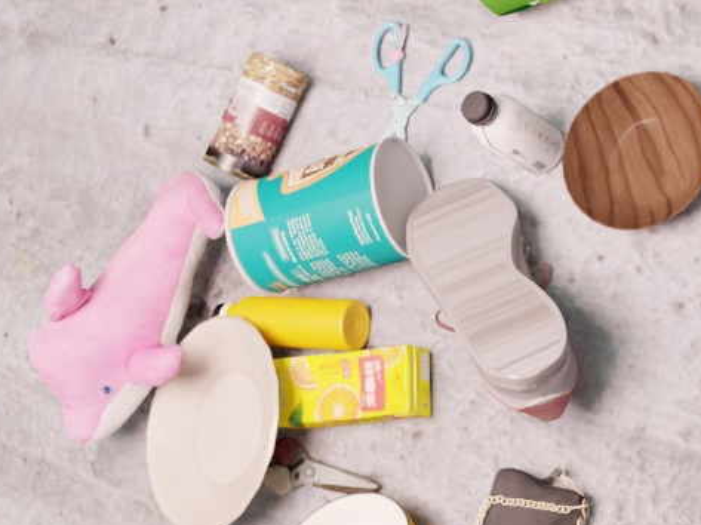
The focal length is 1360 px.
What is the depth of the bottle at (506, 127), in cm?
102.4
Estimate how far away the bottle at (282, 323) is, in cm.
116.0
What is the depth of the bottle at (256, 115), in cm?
120.1
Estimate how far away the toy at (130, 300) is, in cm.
118.2
